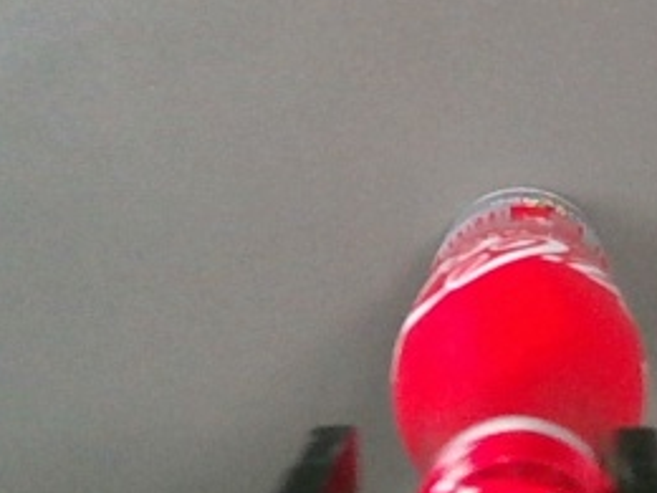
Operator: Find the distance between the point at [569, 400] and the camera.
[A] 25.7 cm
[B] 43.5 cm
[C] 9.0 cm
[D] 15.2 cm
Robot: D
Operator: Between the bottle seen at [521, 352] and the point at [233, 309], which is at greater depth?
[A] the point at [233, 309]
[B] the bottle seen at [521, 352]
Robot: A
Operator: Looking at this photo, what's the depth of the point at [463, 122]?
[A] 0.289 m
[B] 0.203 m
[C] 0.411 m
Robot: A
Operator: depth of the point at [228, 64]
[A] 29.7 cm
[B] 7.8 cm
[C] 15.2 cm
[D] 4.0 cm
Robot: A
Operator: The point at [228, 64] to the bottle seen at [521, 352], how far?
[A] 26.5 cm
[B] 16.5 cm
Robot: B
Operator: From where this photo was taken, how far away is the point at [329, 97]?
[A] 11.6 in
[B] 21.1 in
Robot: A
